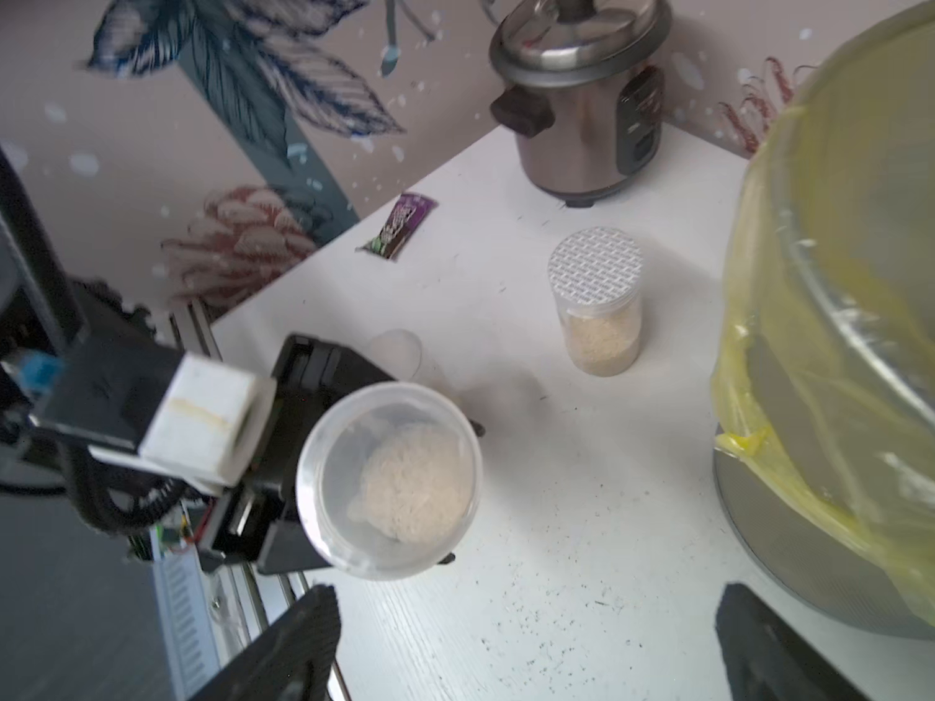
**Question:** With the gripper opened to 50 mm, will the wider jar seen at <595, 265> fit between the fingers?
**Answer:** Nope.

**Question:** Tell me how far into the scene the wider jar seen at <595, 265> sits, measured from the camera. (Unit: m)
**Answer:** Approximately 0.365 m.

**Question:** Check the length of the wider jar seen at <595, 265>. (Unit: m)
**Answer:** Approximately 0.137 m.

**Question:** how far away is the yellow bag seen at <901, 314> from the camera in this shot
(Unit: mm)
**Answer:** Approximately 124 mm.

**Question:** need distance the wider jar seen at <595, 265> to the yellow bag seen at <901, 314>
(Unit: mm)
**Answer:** Approximately 255 mm.

